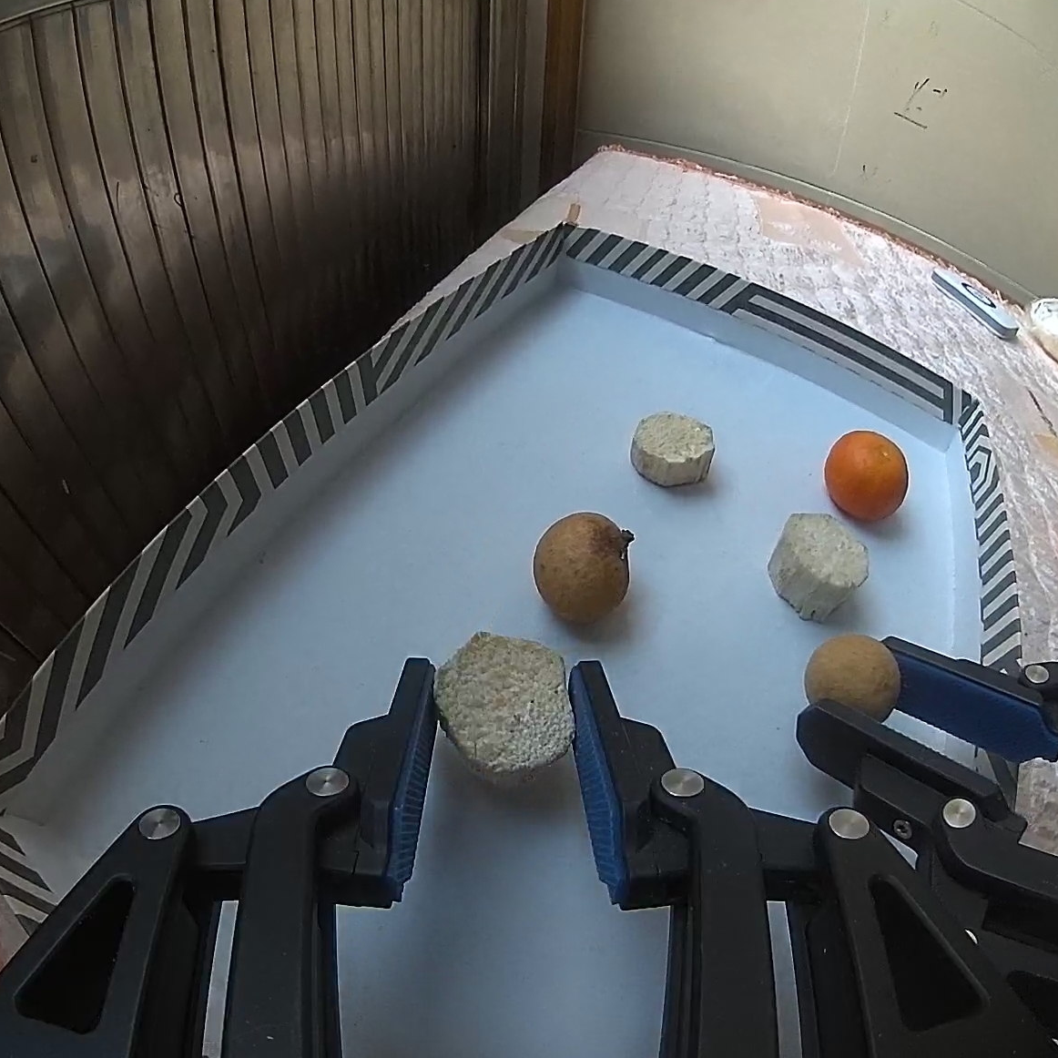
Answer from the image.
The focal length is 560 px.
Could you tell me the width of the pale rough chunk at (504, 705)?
0.025 metres
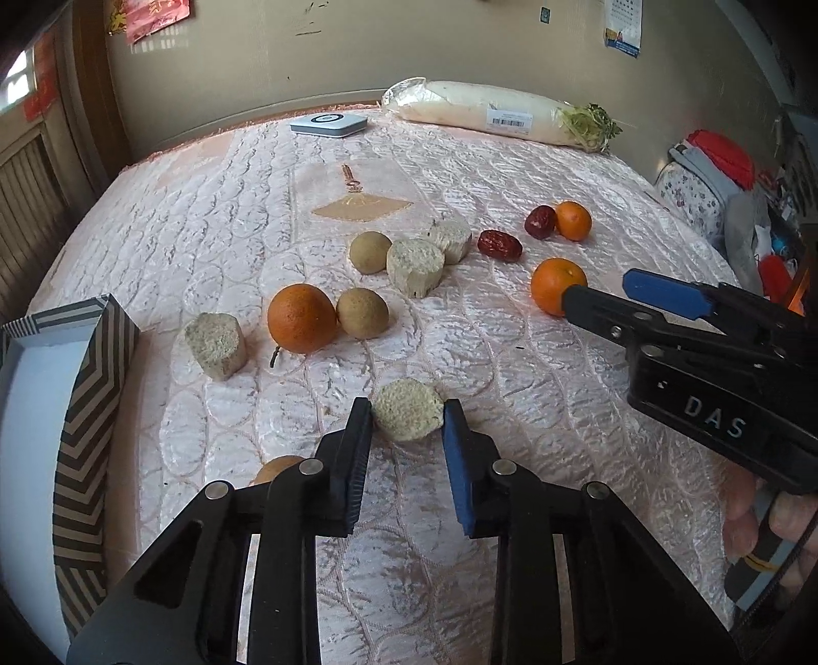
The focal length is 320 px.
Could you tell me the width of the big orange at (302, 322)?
0.031 metres
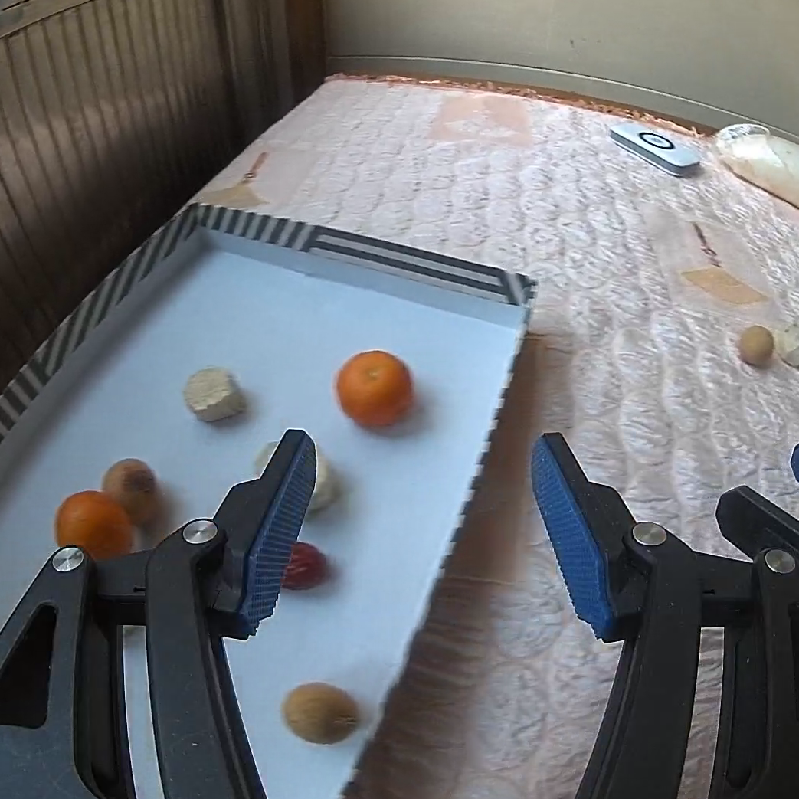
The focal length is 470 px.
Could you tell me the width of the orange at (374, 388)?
0.033 metres
